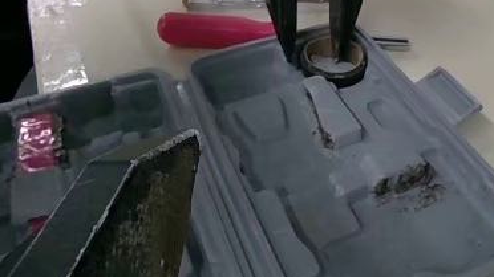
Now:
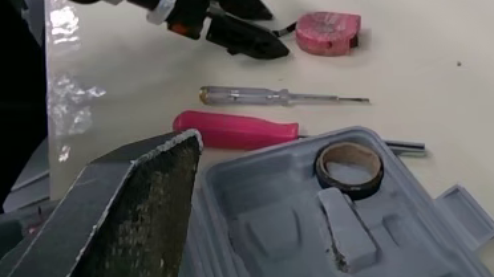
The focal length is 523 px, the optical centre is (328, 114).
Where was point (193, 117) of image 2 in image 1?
[176, 18]
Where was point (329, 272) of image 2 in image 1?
[316, 150]
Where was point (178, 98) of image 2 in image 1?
[161, 5]
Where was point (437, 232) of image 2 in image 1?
[420, 111]
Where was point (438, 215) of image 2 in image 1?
[422, 97]
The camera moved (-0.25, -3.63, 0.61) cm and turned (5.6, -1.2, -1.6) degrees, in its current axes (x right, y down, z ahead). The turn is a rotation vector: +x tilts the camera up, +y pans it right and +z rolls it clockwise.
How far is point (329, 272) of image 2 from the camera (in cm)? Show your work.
Match in image 1: (316, 150)
Lens distortion: small
Corrected for the turn = (316, 150) rotated by (-5.6, 1.2, 1.6) degrees = (325, 202)
Parallax in y = 202 - 272 = -70 px
Pixels from centre = 202 - 114 = 88 px
Depth = (focal length * move down - pixels from centre * move ahead) / parallax = (523 * (-3.63) - 88 * 0.61) / (-70) = (-1898.49 - 53.68) / (-70) = -1952.17 / (-70) = 27.9 cm
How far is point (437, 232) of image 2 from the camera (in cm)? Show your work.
Match in image 1: (420, 111)
Lens distortion: small
Corrected for the turn = (420, 111) rotated by (-5.6, 1.2, 1.6) degrees = (431, 165)
Parallax in y = 165 - 232 = -67 px
Pixels from centre = 165 - 114 = 51 px
Depth = (focal length * move down - pixels from centre * move ahead) / parallax = (523 * (-3.63) - 51 * 0.61) / (-67) = (-1898.49 - 31.11) / (-67) = -1929.6 / (-67) = 28.8 cm
